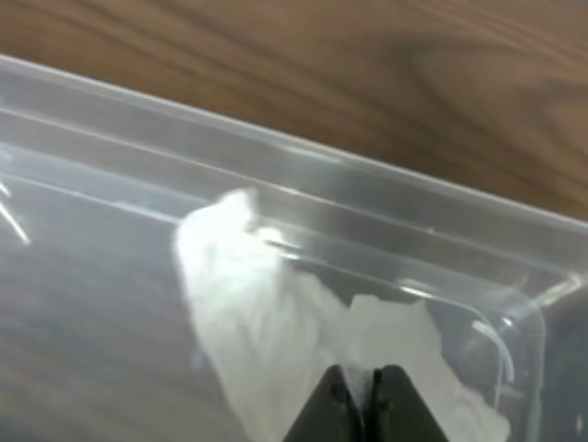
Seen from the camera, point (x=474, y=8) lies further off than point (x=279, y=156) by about 15 cm.
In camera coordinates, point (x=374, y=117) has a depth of 32 cm.
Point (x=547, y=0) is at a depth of 36 cm.
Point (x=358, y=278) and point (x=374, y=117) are 10 cm apart.
